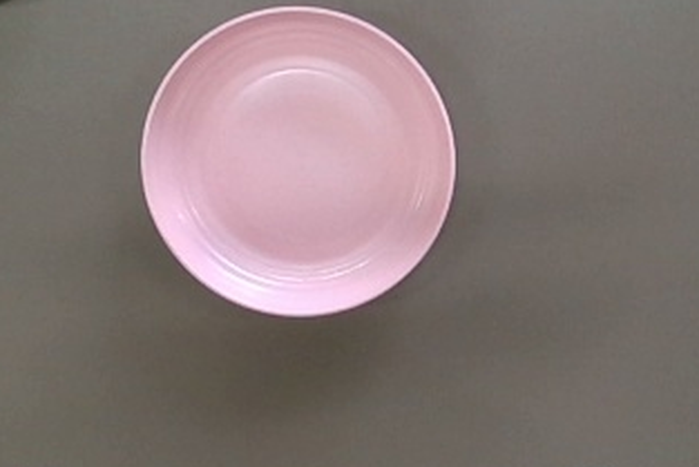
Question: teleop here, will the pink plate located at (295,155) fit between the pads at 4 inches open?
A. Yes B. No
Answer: B

